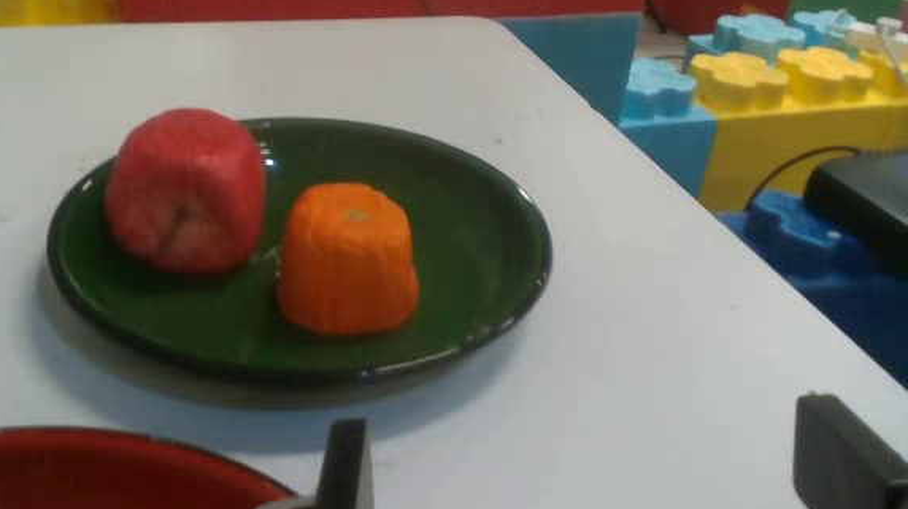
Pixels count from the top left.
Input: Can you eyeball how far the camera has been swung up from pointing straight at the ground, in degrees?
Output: 58
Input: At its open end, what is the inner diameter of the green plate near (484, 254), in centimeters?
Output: 20.9
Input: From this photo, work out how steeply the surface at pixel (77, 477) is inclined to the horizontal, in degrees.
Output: 54
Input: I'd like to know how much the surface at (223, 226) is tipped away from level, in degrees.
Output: 89
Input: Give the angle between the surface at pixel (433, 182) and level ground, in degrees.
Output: 45
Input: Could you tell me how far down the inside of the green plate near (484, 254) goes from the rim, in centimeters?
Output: 3.0
